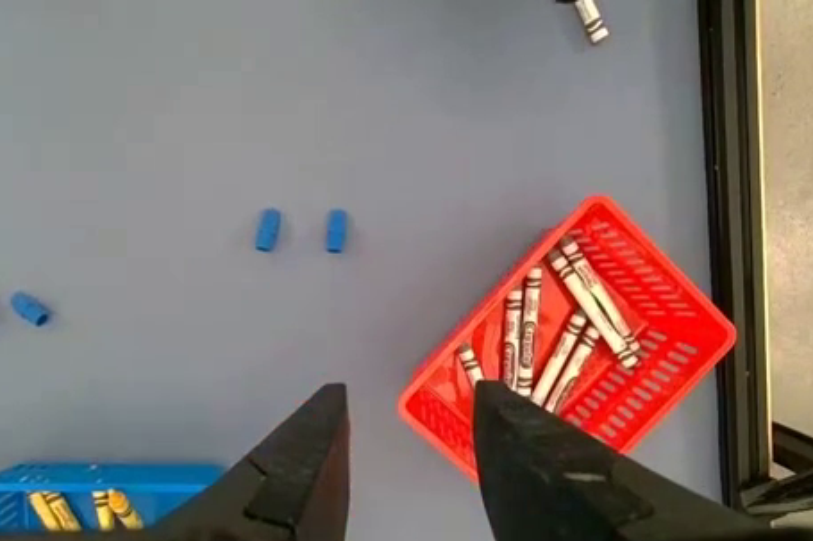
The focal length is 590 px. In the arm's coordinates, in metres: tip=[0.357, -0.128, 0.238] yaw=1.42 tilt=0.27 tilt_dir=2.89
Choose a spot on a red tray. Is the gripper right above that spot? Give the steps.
Red tray: at (662, 357)
Going straight down, the gripper lands at: (362, 313)
Error right in the image: about 0.171 m
Error up in the image: about -0.024 m
Image right, in the arm's axes = (cos(yaw), sin(yaw)) = (cos(1.42), sin(1.42)) = (0.150, 0.989)
Image up, in the arm's axes = (-sin(yaw), cos(yaw)) = (-0.989, 0.150)
Move = error right * image right + error up * image up = 0.171 * (0.150, 0.989) + (-0.024) * (-0.989, 0.150) = (0.049, 0.166) m
Target = tip + move = (0.357, -0.128) + (0.049, 0.166) = (0.406, 0.038) m
Distance to move = sqrt(0.049^2 + 0.166^2) = 0.173 m
Lined up (within 0.02 m)? 0.173 >= 0.02, so no
